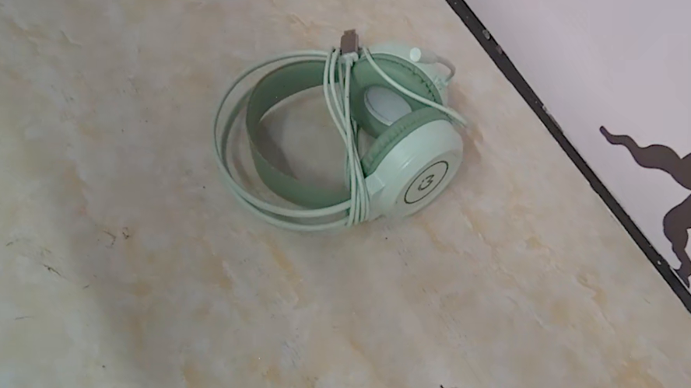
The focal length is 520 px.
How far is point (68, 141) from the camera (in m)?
0.459
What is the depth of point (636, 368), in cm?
51.5
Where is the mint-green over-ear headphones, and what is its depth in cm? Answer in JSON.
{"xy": [380, 85], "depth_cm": 48.8}
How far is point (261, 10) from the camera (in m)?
0.588
